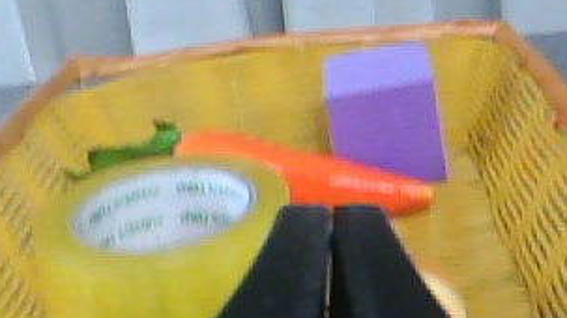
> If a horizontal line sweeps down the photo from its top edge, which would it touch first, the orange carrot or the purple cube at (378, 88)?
the purple cube
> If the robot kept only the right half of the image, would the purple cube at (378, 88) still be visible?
yes
